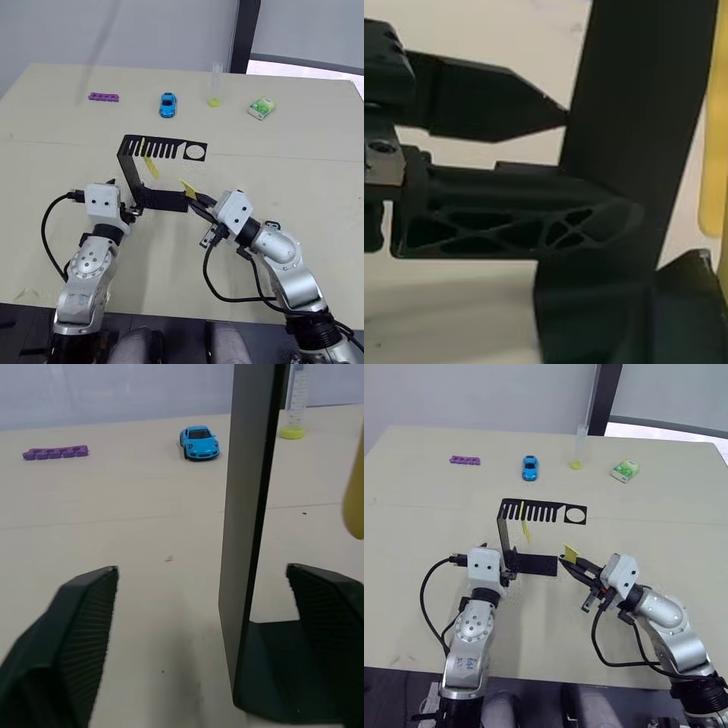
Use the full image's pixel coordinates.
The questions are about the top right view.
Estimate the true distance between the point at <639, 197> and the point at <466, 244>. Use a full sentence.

The point at <466, 244> lies at a distance from the point at <639, 197> of about 6.2 cm.

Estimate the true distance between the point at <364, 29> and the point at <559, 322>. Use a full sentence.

The point at <559, 322> lies at a distance from the point at <364, 29> of about 11.3 cm.

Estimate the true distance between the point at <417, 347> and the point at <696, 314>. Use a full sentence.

The point at <696, 314> lies at a distance from the point at <417, 347> of about 17.8 cm.

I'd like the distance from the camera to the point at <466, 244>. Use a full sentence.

Along the camera's viewing axis, the point at <466, 244> is 18.6 cm out.

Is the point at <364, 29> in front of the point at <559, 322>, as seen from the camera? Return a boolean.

true

